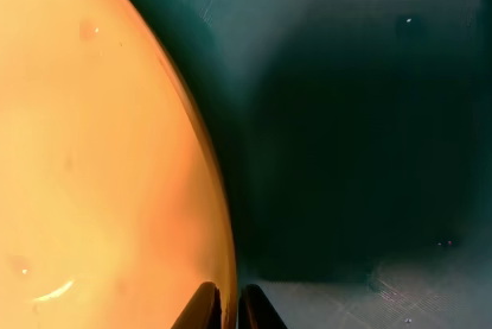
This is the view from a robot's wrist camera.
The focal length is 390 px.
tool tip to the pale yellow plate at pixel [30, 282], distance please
73 millimetres

